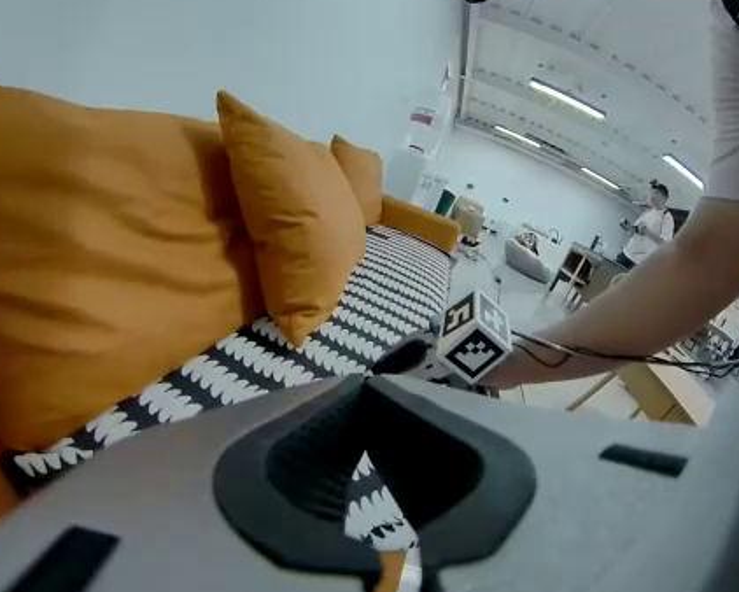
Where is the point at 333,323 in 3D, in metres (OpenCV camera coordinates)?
(-0.069, 0.053, 0.514)

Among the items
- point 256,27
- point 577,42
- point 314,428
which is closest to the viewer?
point 314,428

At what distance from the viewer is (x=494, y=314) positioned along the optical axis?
31.4cm

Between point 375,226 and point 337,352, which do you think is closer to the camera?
point 337,352

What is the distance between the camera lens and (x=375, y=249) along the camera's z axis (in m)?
1.005

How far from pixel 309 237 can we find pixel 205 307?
0.177 m

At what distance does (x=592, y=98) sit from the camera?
9.321 feet

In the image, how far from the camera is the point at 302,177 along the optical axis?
0.365 m

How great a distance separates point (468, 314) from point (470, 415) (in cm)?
24.4

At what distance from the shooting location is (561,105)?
3.502 metres

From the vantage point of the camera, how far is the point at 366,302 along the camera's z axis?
0.637 metres

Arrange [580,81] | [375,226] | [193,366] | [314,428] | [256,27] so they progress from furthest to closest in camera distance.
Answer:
1. [580,81]
2. [375,226]
3. [256,27]
4. [193,366]
5. [314,428]

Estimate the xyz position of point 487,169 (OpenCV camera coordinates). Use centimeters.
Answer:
(266.3, -276.0, 514.4)

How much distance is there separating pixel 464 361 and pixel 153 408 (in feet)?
1.201

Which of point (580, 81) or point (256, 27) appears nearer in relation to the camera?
point (256, 27)

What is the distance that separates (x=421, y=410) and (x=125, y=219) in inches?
13.07

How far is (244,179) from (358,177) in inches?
33.76

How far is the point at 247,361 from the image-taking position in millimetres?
359

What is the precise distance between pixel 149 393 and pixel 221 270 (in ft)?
0.618

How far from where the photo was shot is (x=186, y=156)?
28.1 centimetres

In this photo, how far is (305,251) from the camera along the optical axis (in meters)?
0.379

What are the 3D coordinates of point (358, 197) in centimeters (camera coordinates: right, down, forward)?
(-5.2, -44.8, 113.9)

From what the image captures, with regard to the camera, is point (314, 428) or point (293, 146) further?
point (293, 146)
